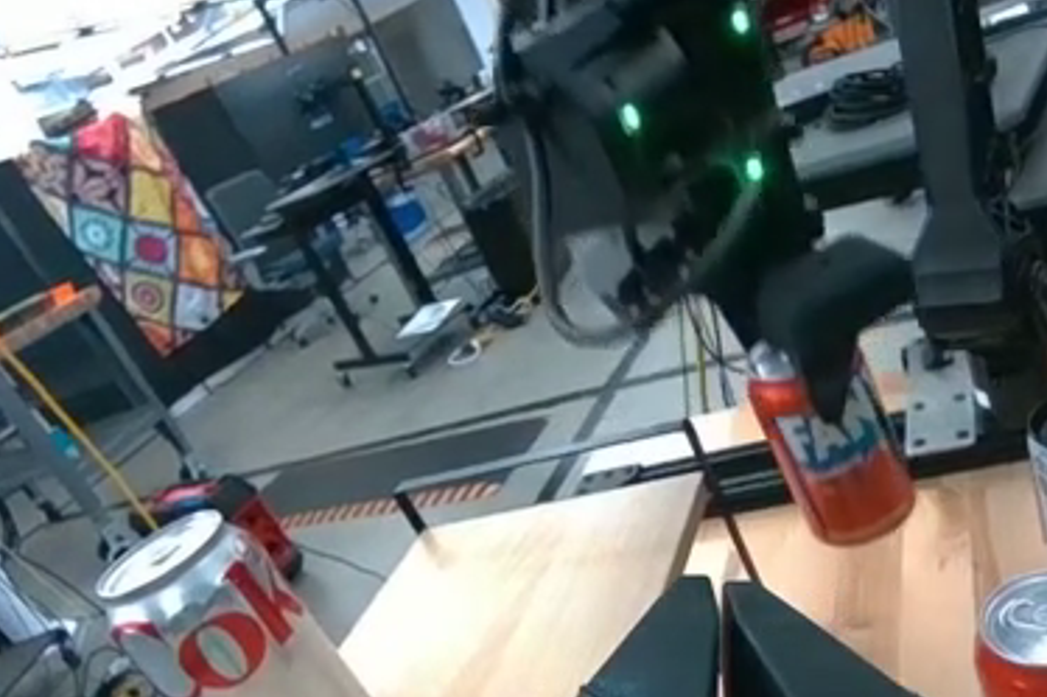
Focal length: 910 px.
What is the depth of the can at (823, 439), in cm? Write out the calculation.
True span ≈ 6.3 cm
Opposite edges: (776, 460), (884, 413)
Span in the image = sqrt((884 - 776)^2 + (460 - 413)^2) = 118 px
Depth = focal length * true span / span in the image = 910 * 6.3 / 118 = 48.6 cm
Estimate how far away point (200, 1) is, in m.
4.987
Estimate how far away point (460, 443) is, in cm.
331.4
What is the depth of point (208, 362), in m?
5.370
